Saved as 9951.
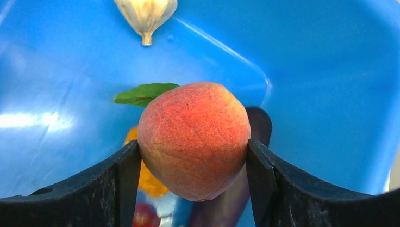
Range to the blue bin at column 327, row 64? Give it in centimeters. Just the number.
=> 19.8
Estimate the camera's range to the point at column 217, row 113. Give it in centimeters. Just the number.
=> 12.5
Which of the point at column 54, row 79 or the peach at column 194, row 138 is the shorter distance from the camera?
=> peach at column 194, row 138
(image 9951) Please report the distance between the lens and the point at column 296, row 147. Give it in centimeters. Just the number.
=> 20.4
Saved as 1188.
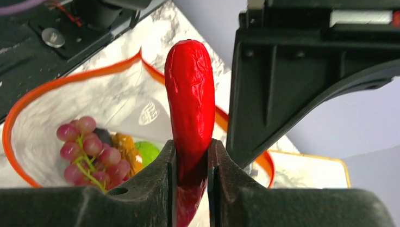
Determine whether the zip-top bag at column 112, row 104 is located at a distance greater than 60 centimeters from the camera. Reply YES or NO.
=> NO
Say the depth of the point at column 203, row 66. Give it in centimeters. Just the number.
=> 11.7
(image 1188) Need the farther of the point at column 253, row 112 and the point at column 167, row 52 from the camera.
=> point at column 167, row 52
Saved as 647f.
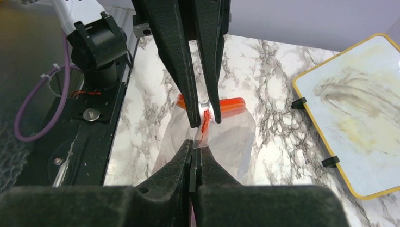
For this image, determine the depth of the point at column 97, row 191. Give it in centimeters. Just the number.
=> 3.4
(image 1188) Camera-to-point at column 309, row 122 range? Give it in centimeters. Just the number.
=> 74.2
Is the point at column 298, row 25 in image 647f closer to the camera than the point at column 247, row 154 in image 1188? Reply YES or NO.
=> NO
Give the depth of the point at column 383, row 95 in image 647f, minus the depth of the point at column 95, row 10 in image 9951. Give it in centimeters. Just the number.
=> 23.9
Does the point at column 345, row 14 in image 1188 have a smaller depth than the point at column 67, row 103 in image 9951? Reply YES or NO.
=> YES
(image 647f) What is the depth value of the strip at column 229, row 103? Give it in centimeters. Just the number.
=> 18.6
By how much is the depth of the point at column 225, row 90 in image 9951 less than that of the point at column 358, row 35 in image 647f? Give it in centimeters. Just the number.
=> 58.8
